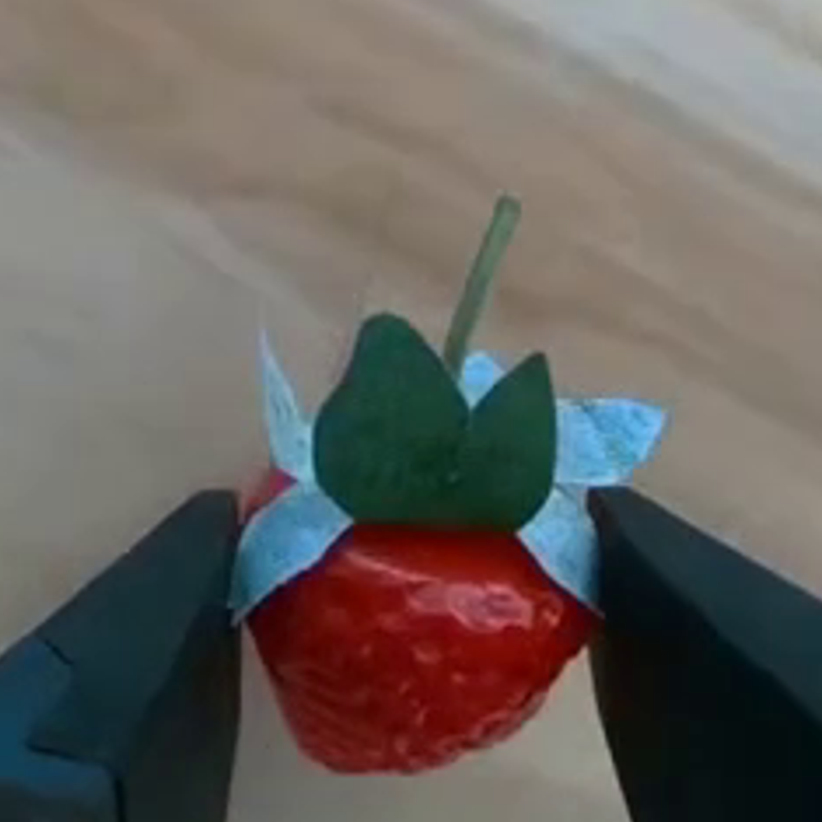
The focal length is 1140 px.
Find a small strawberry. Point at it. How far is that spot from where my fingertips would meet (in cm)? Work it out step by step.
Where the fingertips would meet: pixel (429, 544), depth: about 10.9 cm
Small strawberry: pixel (417, 624), depth: about 9.2 cm
Forward = object depth - fingertip depth = 9.2 - 10.9 = -1.7 cm
Right of the fingertips: about -0.3 cm
Down from the fingertips: about 0.4 cm
Straight-line distance = sqrt(forward^2 + right^2 + down^2) = sqrt((-1.7)^2 + (-0.3)^2 + 0.4^2) = 1.8 cm
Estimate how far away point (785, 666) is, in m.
0.070
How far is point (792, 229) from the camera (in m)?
0.135
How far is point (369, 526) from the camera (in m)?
0.097
